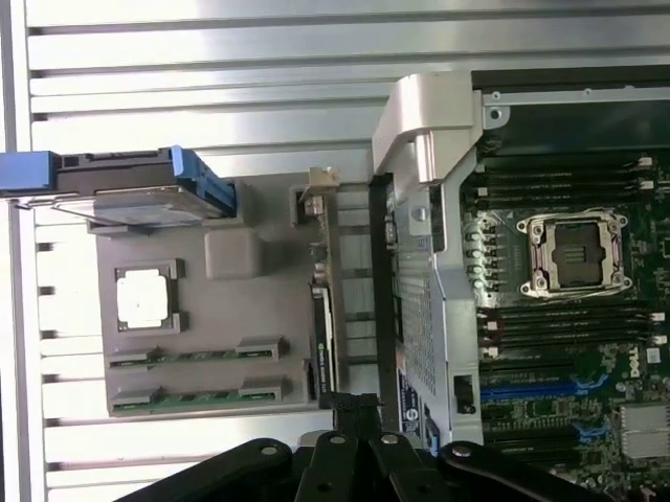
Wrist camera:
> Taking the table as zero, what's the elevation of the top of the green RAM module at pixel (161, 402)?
Around 25 millimetres
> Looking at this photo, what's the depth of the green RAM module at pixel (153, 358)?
Around 353 millimetres
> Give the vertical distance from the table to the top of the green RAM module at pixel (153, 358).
Around 32 millimetres
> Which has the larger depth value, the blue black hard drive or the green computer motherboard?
The green computer motherboard
